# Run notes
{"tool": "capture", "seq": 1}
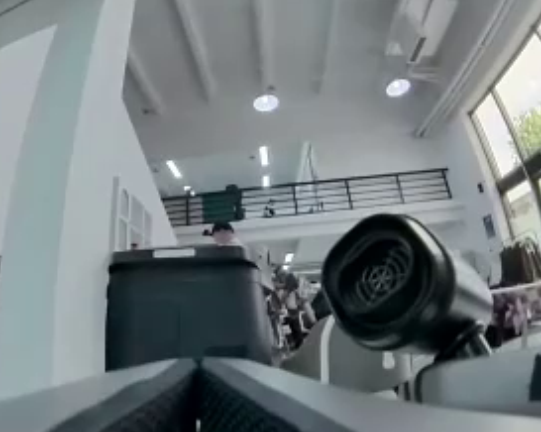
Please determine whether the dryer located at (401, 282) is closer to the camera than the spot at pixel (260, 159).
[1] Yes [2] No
[1]
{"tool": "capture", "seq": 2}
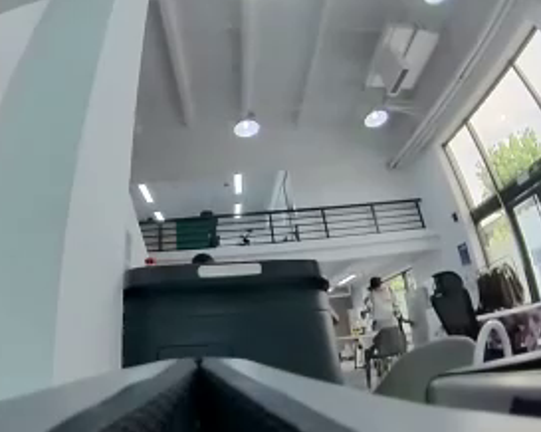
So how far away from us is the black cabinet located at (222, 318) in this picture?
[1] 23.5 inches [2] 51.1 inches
[1]
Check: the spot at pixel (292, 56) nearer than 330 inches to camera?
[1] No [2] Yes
[2]
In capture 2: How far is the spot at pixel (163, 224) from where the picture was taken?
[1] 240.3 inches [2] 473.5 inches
[1]
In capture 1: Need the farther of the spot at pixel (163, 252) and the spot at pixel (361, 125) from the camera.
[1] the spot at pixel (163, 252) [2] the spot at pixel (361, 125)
[2]
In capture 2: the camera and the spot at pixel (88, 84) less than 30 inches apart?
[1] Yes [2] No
[1]
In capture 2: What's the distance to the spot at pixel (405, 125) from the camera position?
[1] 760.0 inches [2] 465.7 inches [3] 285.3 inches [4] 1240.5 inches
[3]
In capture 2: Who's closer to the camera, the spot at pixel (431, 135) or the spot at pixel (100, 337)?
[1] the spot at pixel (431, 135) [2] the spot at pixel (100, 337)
[2]
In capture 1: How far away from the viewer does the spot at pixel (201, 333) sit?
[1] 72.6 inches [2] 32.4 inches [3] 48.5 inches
[2]
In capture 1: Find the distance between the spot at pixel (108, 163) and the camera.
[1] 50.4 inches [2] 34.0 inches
[2]
